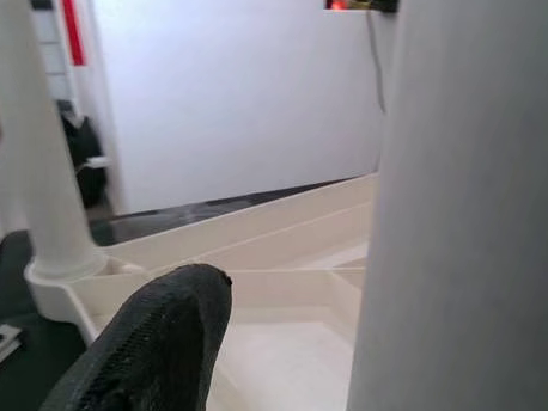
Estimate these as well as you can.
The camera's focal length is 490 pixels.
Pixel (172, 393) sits 3 inches from the camera.
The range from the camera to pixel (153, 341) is 3 inches.
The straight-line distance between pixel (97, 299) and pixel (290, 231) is 6 inches.
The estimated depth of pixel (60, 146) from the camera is 14 inches.
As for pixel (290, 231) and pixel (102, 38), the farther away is pixel (102, 38).
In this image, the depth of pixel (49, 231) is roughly 14 inches.
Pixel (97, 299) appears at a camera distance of 13 inches.
